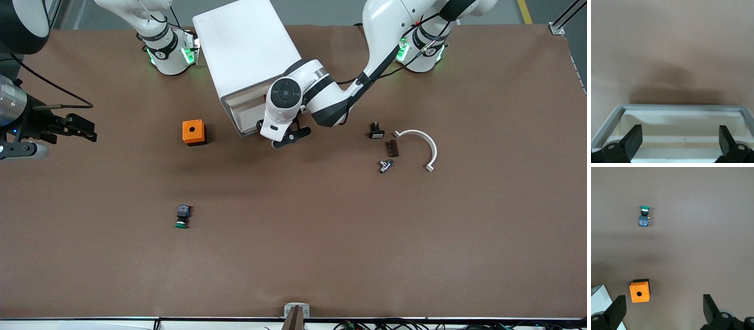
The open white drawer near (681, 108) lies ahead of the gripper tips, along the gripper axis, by 118 mm.
